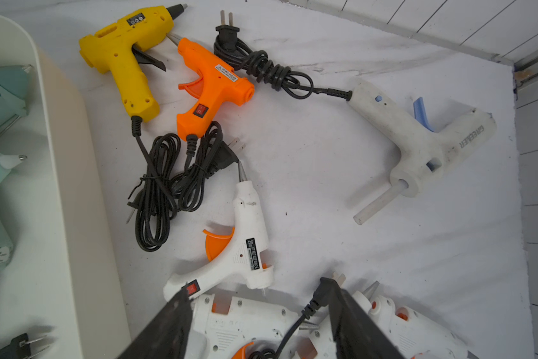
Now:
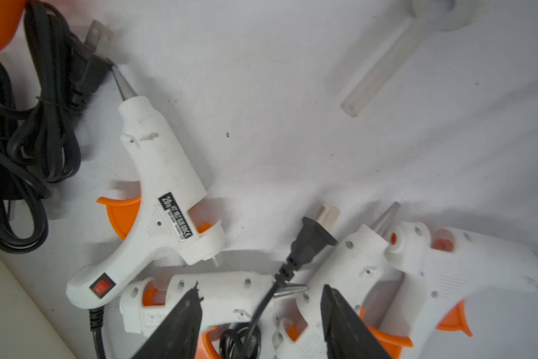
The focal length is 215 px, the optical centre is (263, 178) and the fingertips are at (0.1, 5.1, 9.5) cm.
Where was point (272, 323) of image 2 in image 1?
[287, 355]
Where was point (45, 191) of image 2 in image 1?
[174, 216]
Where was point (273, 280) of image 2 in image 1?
[300, 314]
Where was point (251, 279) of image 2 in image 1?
[285, 310]
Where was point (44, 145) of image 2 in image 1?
[192, 190]
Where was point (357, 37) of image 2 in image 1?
[363, 184]
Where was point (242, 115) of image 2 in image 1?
[296, 205]
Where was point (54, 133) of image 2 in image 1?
[199, 185]
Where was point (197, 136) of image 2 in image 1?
[270, 209]
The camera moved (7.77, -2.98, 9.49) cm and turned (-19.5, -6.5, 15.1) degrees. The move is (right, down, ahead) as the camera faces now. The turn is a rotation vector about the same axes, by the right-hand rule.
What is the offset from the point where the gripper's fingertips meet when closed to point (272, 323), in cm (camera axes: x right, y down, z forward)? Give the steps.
Same point in image 1: (287, 355)
Lens distortion: small
With the camera's turn undone = (287, 355) rotated by (19.5, 6.5, -15.1) degrees = (336, 247)
Shift in y = 247 − 323 = -76 px
Pixels from centre = 247 − 178 = 69 px
Depth = (focal length × move down − pixels from centre × move ahead) / shift = (215 × (-2.98) − 69 × 9.49) / (-76) = (-640.7 − 654.81) / (-76) = -1295.51 / (-76) = 17.0 cm
Right of the camera ≈ 0.8 cm
Down from the camera ≈ 10.6 cm
From the fingertips = (right, down, depth) − fingertips = (0.8, 10.6, 17.0) − (0.1, 5.1, 9.5) = (0.7, 5.5, 7.5) cm
If I closed now, would that point be between the fingertips? no
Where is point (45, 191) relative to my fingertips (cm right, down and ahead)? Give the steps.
Same point in image 1: (174, 216)
Lens distortion: small
With the camera's turn undone = (174, 216) rotated by (19.5, 6.5, -15.1) degrees = (205, 161)
Shift in x = 205 − 45 = 160 px
Pixels from centre = 205 − 263 = -58 px
Depth = (focal length × move right − pixels from centre × move ahead) / shift = (215 × 7.77 − (-58) × 9.49) / 160 = (1670.55 − (-550.42)) / 160 = 2220.97 / 160 = 13.9 cm
Right of the camera = (x − centre x) × depth / focal length = (45 − 263) × 13.9 / 215 = -14.1 cm
Down from the camera = (y − centre y) × depth / focal length = (191 − 178) × 13.9 / 215 = 0.8 cm
From the fingertips = (right, down, depth) − fingertips = (-14.1, 0.8, 13.9) − (0.1, 5.1, 9.5) = (-14.2, -4.3, 4.4) cm
If I closed now, would that point be between the fingertips? no
